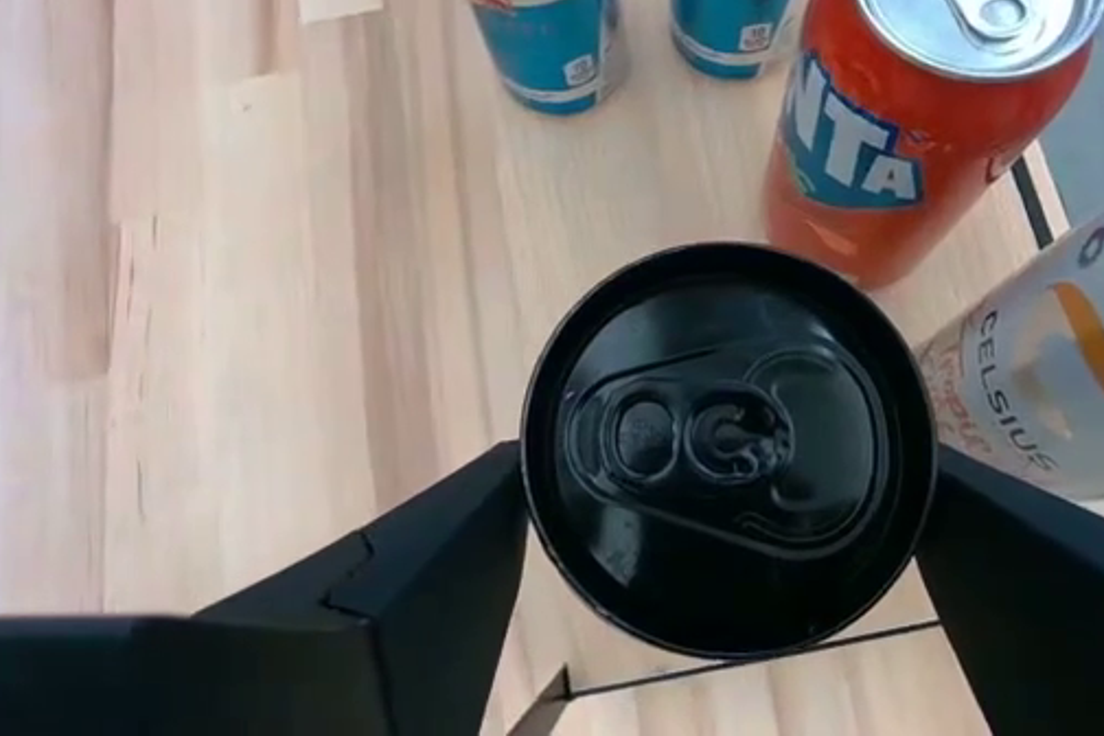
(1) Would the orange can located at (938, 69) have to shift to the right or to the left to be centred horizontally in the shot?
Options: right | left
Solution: left
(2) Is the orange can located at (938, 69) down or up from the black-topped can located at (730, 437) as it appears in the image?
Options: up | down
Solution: up
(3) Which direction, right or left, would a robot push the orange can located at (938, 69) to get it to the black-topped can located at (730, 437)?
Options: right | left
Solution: left
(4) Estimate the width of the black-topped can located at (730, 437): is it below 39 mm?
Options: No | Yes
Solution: No
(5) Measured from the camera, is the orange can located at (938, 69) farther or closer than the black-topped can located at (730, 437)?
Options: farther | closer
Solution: farther
